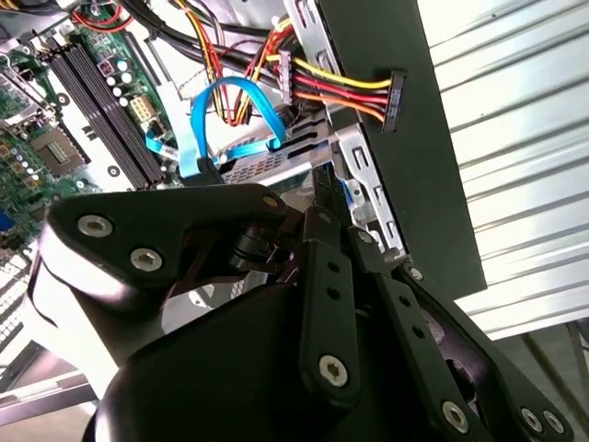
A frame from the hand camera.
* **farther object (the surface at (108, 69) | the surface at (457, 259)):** the surface at (108, 69)
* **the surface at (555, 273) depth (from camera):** 16.4 in
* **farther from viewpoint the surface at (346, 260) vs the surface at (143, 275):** the surface at (346, 260)
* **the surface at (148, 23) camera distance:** 9.9 in
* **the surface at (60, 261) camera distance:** 2.7 in
